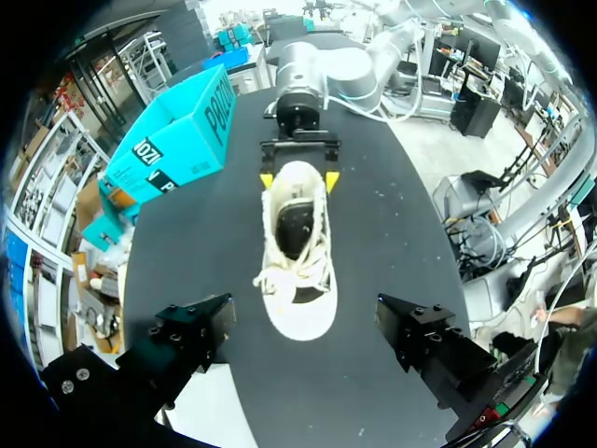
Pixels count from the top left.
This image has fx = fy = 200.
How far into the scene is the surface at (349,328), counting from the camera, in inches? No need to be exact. I'd estimate 10 in.
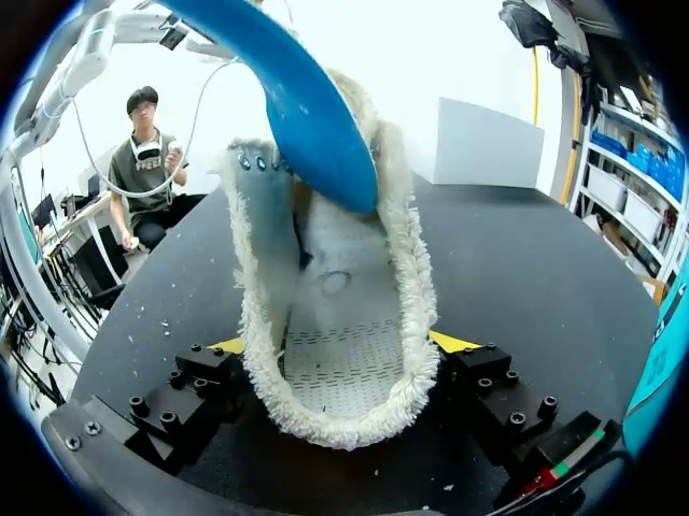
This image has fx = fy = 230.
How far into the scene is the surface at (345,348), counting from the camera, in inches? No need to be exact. I'd estimate 4 in.
